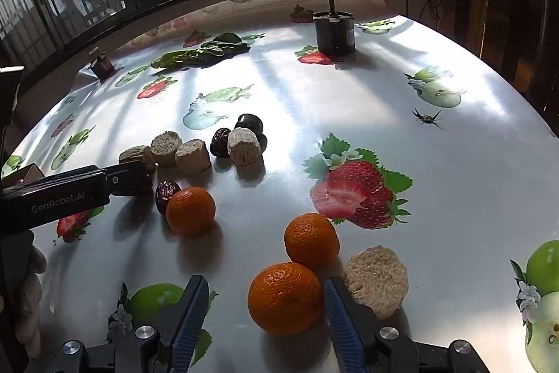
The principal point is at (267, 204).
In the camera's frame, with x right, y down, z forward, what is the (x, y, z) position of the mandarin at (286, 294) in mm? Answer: (9, 35, 109)
